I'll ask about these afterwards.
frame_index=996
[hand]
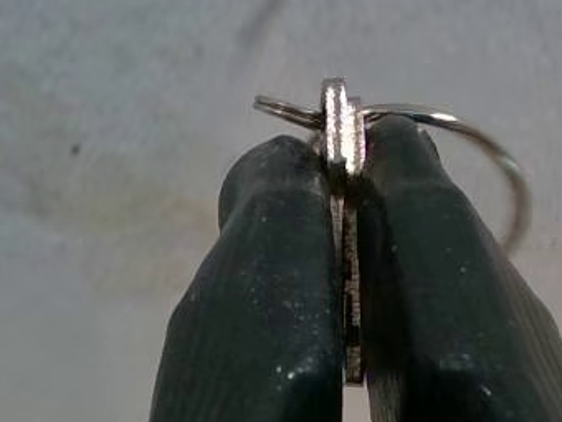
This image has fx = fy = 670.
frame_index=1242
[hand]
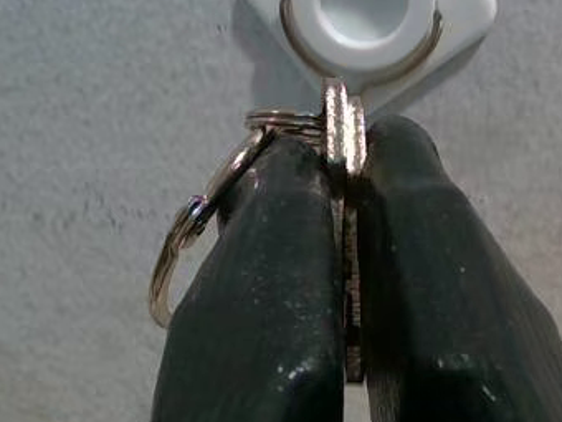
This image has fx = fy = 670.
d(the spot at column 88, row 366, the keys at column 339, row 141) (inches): 4.6
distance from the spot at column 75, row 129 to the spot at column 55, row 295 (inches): 1.9
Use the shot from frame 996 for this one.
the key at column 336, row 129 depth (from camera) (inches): 3.7
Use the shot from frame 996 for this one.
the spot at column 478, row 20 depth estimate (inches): 6.4
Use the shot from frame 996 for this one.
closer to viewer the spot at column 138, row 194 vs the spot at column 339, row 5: spot at column 339, row 5
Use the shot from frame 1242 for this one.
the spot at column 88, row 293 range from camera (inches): 7.1
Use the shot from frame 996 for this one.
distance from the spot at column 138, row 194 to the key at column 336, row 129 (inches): 5.2
